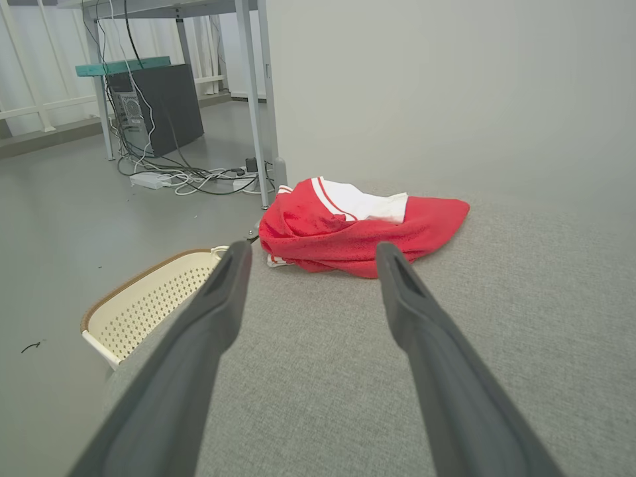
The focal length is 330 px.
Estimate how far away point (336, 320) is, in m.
0.26
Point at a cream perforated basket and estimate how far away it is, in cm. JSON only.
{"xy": [130, 310], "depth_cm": 68.1}
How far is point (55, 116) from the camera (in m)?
2.27
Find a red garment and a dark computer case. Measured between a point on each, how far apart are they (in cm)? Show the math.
Red garment: at (325, 224), depth ~ 29.1 cm
Dark computer case: at (166, 83), depth ~ 178.8 cm
Difference across the image ~ 119.4 cm
Depth difference = 178.8 - 29.1 = 149.7 cm
Distance = sqrt(difference across the image**2 + depth difference**2) = sqrt(119.4**2 + 149.7**2) = 191.5 cm
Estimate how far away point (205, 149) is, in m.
1.93
